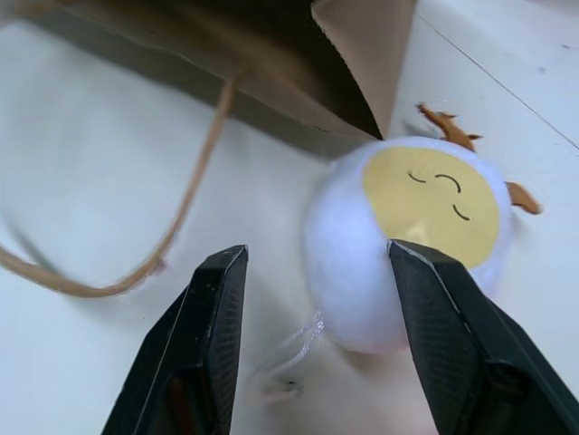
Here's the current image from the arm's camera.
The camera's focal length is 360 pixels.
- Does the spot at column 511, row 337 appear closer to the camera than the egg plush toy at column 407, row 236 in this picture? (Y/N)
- Y
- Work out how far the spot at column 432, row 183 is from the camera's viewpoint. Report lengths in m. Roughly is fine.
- Around 0.13 m.
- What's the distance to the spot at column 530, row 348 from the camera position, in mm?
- 62 mm from the camera.
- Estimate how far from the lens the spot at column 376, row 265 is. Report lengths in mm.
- I'd estimate 109 mm.
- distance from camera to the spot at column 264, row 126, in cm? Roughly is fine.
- Roughly 17 cm.
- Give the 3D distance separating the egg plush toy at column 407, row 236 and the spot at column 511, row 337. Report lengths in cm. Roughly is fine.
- I'd say 5 cm.
